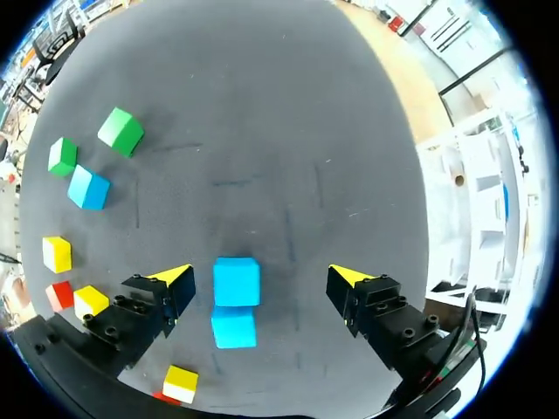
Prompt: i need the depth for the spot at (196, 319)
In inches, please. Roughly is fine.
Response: Around 5 in.

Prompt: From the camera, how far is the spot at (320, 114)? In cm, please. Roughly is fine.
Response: 17 cm.

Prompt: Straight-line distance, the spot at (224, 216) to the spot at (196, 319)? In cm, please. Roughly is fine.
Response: Close to 10 cm.

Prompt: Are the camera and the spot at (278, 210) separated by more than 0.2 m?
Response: nope

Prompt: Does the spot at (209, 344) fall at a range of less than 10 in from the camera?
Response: yep

